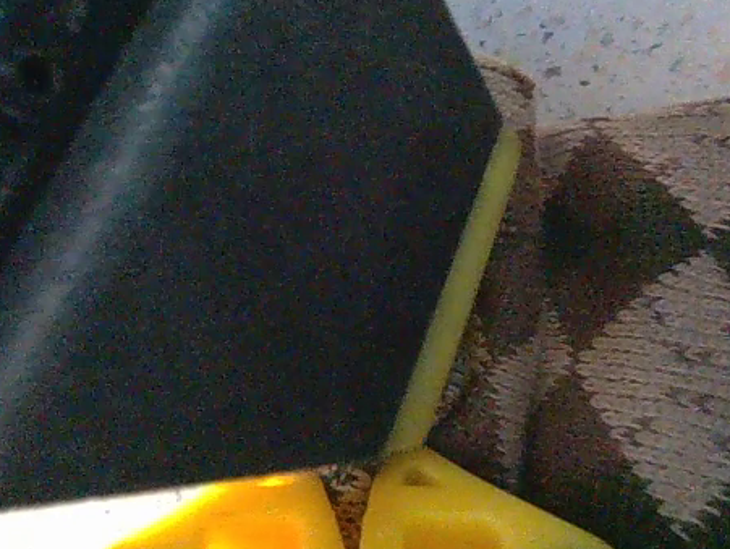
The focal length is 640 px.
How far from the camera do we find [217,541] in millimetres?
70

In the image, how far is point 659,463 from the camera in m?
0.093

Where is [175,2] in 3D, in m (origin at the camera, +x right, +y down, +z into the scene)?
(-0.014, -0.020, 0.046)

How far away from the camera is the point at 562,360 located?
4.11 inches

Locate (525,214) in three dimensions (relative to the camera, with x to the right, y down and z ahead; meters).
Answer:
(0.027, -0.010, 0.107)

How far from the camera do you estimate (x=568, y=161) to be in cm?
11.0

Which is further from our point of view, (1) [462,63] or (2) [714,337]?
(2) [714,337]

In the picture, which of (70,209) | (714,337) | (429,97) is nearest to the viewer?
(70,209)

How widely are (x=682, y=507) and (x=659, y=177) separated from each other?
0.049m

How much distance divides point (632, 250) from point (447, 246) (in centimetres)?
3.8

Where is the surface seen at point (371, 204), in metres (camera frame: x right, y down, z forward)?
(0.001, -0.007, 0.064)

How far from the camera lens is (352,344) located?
0.222 ft

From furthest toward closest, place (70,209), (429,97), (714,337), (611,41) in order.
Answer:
(611,41) → (714,337) → (429,97) → (70,209)

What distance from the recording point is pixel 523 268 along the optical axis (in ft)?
0.346

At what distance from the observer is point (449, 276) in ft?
0.271

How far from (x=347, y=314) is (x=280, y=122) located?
0.023 m

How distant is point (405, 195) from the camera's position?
6.8 centimetres

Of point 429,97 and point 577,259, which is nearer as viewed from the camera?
point 429,97

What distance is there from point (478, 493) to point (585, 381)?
0.034 m

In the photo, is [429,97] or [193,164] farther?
[429,97]

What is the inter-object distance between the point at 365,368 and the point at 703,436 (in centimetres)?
5.3

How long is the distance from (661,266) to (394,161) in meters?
0.056

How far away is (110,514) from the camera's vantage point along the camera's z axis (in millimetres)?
155
